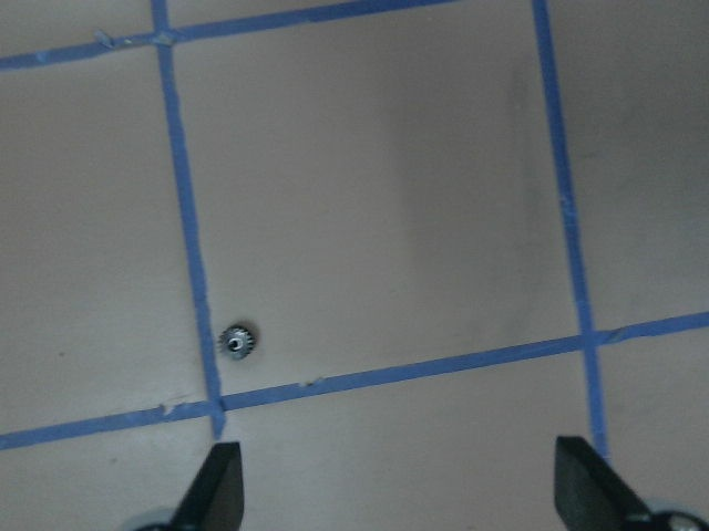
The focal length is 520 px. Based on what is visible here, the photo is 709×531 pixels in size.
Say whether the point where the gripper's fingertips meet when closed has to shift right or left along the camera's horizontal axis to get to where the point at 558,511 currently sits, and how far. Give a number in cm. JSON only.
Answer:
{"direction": "right", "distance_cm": 4.4}

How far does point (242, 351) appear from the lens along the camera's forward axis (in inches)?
13.04

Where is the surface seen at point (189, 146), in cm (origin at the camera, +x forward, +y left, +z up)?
(33.1, 10.7, 7.7)

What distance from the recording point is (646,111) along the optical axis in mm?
339

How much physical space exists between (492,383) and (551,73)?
0.207 meters

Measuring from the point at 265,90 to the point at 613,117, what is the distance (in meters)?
0.228

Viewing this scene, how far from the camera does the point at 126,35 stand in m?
0.329

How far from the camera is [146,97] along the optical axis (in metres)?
0.330

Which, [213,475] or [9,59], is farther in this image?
[9,59]

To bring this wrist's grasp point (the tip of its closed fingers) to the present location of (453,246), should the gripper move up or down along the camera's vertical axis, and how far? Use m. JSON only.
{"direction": "up", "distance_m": 0.070}

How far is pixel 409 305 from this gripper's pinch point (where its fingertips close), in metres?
0.181

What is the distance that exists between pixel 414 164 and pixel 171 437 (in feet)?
0.780

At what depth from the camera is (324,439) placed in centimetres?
33.7

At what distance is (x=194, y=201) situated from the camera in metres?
0.332

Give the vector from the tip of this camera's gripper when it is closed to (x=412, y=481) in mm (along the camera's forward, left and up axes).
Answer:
(179, -25, -85)

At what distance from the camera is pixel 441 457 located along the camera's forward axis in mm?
339

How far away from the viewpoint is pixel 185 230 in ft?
1.088

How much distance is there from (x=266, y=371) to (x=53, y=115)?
0.700 ft

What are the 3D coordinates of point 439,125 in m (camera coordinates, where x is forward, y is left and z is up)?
(0.336, -0.054, 0.091)

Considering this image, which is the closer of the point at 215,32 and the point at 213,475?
the point at 213,475

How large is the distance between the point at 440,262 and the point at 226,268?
139 millimetres

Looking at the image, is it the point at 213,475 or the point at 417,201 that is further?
the point at 417,201

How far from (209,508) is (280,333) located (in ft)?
0.725

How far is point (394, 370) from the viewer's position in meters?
0.337

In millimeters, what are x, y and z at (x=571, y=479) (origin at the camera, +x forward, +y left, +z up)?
(134, -56, -56)
